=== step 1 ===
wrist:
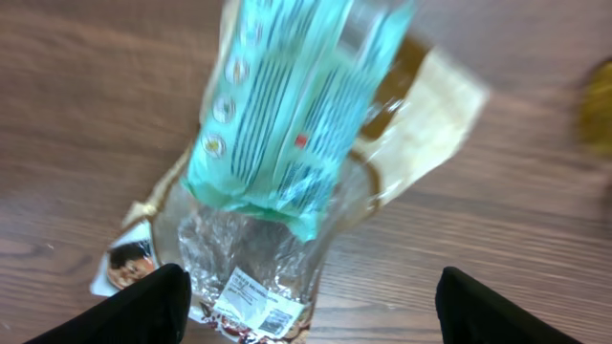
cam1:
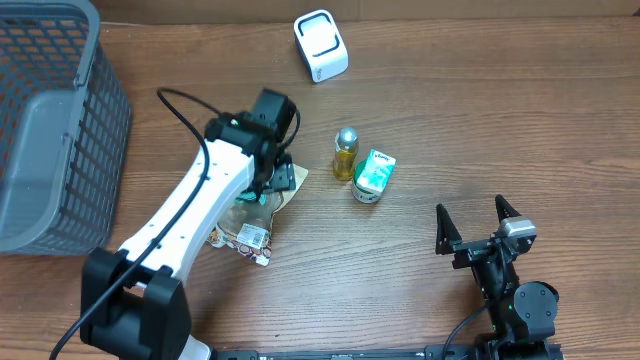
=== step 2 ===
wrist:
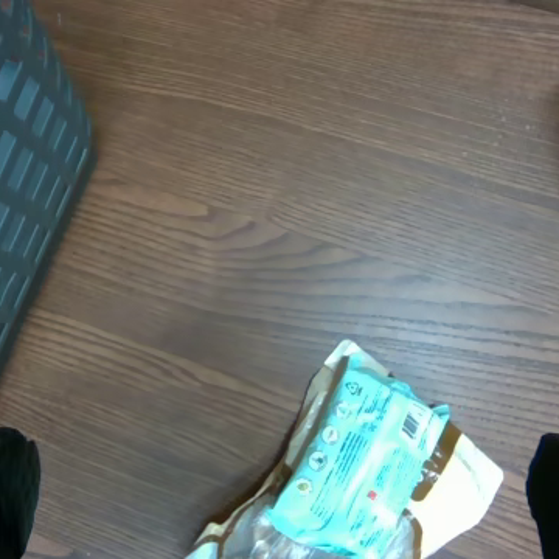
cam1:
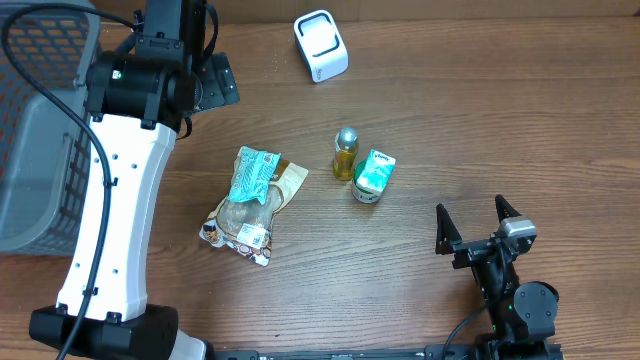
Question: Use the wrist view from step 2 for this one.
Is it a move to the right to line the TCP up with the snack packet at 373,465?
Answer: yes

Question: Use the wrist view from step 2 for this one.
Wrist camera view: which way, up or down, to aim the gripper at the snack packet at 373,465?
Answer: down

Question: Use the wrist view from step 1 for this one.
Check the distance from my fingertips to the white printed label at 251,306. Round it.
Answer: 11 cm

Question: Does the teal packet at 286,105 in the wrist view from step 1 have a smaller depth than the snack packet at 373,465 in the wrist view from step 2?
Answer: yes

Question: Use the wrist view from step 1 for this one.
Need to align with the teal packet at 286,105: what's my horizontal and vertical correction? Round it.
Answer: 1 cm to the left / 4 cm up

